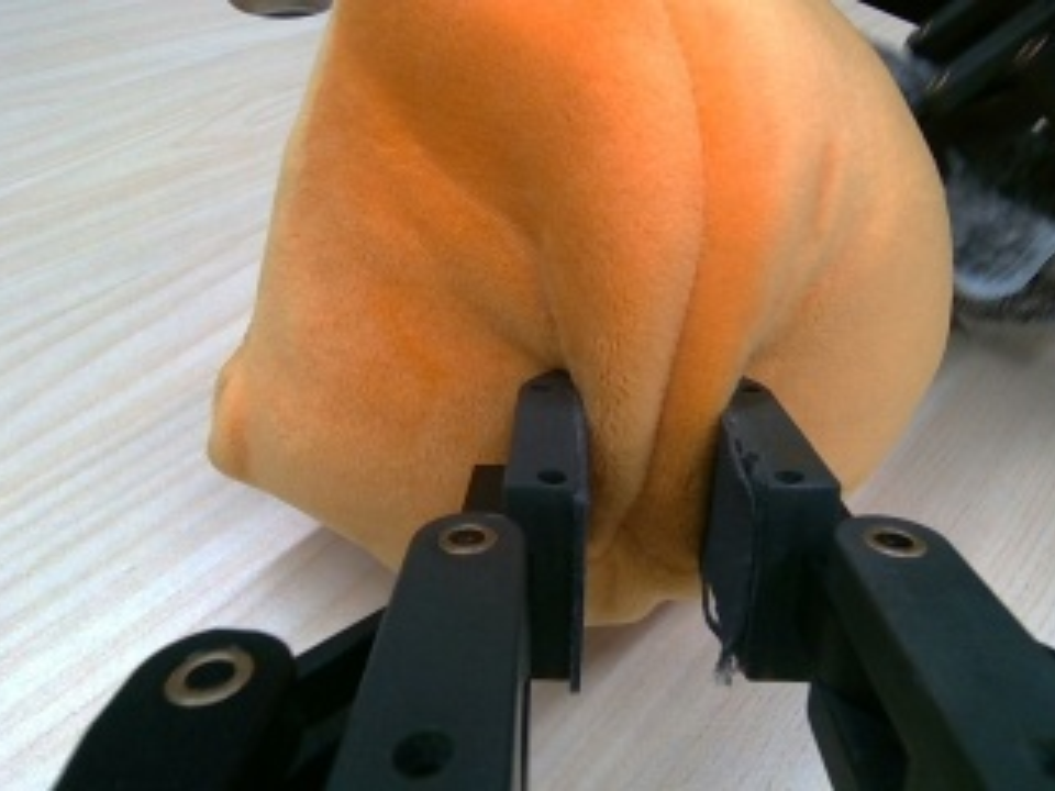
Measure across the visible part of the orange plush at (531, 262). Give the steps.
Actual size ~ 10.9 cm
Endpoints: (277, 190), (930, 376)
Apparent size = sqrt((930 - 277)**2 + (376 - 190)**2) = 679 px
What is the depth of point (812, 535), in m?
0.075
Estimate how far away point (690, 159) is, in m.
0.098
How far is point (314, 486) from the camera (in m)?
0.113
